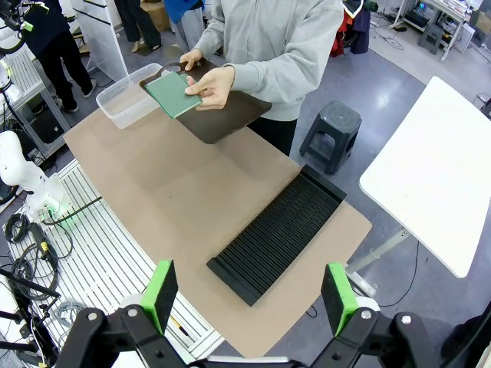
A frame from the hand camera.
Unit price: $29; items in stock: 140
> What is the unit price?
The unit price is $29.
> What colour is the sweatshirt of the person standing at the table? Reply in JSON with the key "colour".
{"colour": "grey"}
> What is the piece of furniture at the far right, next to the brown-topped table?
A white table
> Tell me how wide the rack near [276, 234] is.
0.18 m
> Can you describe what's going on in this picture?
A person at a brown-topped table holds a green item and a dark tray near a clear plastic bin and a black slotted rack, with robot equipment and other people around the room.
